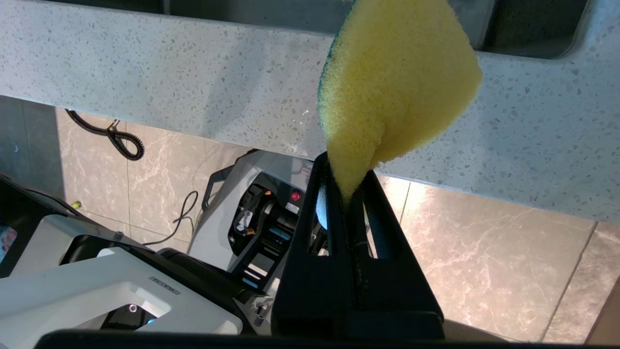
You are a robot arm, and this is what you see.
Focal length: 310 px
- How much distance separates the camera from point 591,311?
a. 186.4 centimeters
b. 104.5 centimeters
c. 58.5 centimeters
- b
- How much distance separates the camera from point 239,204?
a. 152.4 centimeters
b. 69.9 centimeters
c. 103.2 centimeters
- c
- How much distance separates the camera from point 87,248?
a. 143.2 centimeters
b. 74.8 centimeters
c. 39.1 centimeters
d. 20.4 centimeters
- c
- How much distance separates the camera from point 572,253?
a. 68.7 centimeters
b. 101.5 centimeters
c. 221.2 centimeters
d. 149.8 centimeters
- b
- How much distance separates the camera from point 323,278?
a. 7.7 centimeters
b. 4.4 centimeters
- a
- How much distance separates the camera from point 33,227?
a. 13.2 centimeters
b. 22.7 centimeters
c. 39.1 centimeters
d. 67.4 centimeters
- c
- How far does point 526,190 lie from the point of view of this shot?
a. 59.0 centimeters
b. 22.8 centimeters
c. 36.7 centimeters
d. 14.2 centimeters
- b
